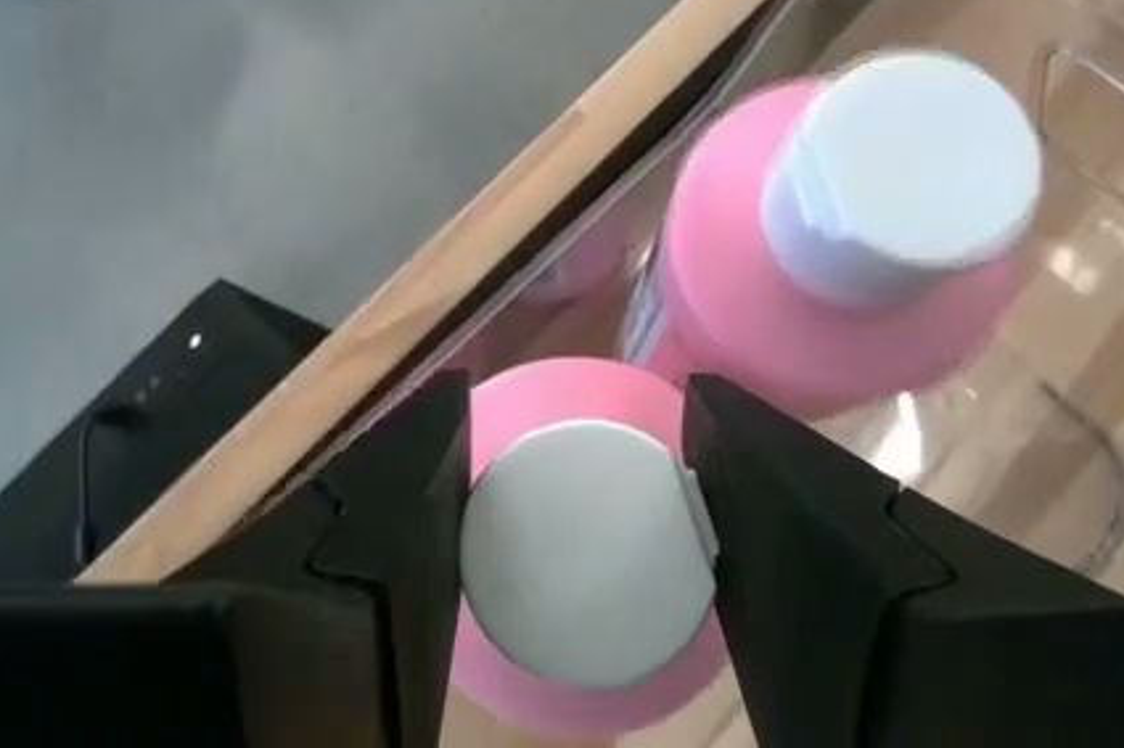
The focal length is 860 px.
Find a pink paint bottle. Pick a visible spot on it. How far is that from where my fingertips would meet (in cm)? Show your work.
Where the fingertips would meet: at (582, 429), depth ≈ 11.0 cm
Pink paint bottle: at (829, 284), depth ≈ 10.8 cm
Forward = object depth − fingertip depth = 10.8 − 11.0 = -0.2 cm
Right of the fingertips ≈ 3.1 cm
Down from the fingertips ≈ -1.8 cm
Total distance = √(forward² + right² + down²) = √((-0.2)² + 3.1² + (-1.8)²) = 3.6 cm
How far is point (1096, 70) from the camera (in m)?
0.27
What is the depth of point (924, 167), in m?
0.10
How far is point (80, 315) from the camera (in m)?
1.14
